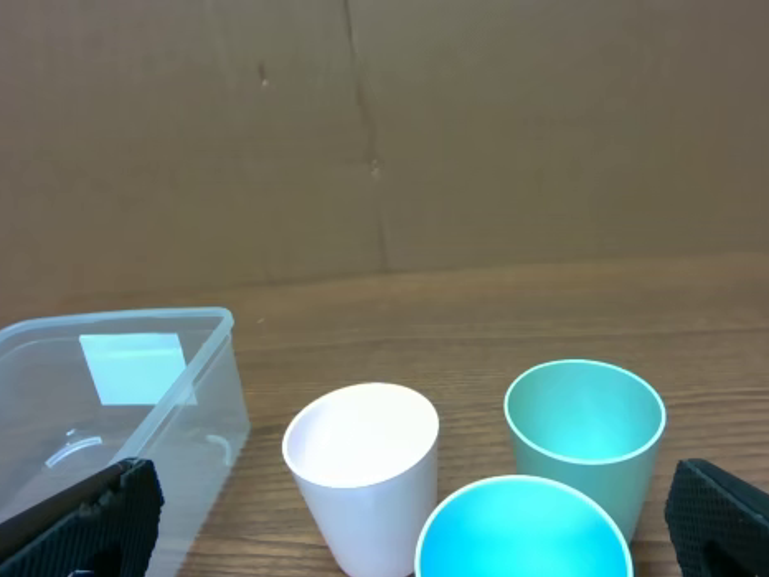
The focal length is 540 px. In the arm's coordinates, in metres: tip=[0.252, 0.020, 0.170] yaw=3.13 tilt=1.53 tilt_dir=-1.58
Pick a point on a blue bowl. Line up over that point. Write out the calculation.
Blue bowl: at (518, 536)
Spot straight below the gripper: below the picture
Offset right in the picture ≈ 0.032 m
Offset up in the picture ≈ 0.089 m
Picture right, in the arm's axes = (cos(yaw), sin(yaw)) = (cos(3.13), sin(3.13)) = (-1.000, 0.012)
Picture up, in the arm's axes = (-sin(yaw), cos(yaw)) = (-0.012, -1.000)
Move = offset right × picture right + offset up × picture up = 0.032 × (-1.000, 0.012) + 0.089 × (-0.012, -1.000) = (-0.033, -0.089) m
Target = tip + move = (0.252, 0.020) + (-0.033, -0.089) = (0.219, -0.069) m
Length of the move = √((-0.033)² + (-0.089)²) = 0.095 m
Lined up before moving (within 0.02 m)? 0.095 ≥ 0.02, so no
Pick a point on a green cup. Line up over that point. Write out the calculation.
Green cup: at (585, 409)
Spot straight below the gripper: below the picture
Offset right in the picture ≈ 0.083 m
Offset up in the picture ≈ 0.170 m
Picture right, in the arm's axes = (cos(yaw), sin(yaw)) = (cos(3.13), sin(3.13)) = (-1.000, 0.012)
Picture up, in the arm's axes = (-sin(yaw), cos(yaw)) = (-0.012, -1.000)
Move = offset right × picture right + offset up × picture up = 0.083 × (-1.000, 0.012) + 0.170 × (-0.012, -1.000) = (-0.085, -0.169) m
Target = tip + move = (0.252, 0.020) + (-0.085, -0.169) = (0.167, -0.149) m
Length of the move = √((-0.085)² + (-0.169)²) = 0.189 m
Lined up before moving (within 0.02 m)? 0.189 ≥ 0.02, so no
